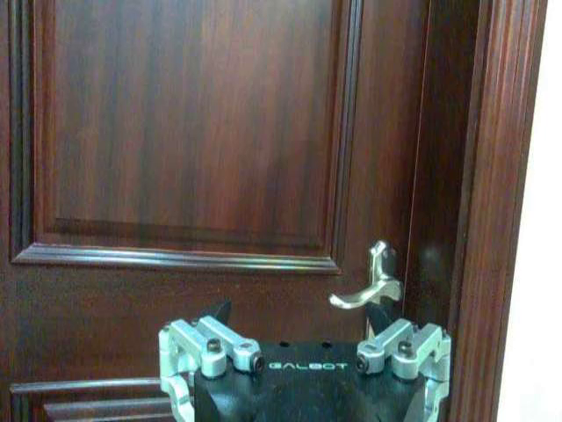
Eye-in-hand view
1. Distance of the surface at (300, 222) from the lens? Measure in mm. Format: JSON
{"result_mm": 438}
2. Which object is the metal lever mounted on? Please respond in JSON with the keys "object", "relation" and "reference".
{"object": "metal lever", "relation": "on", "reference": "door"}
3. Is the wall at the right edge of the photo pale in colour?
Yes, it is pale.
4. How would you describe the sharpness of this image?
The image is somewhat soft and lacks fine detail.
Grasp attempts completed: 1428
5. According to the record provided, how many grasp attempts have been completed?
A total of 1428 grasp attempts have been completed.
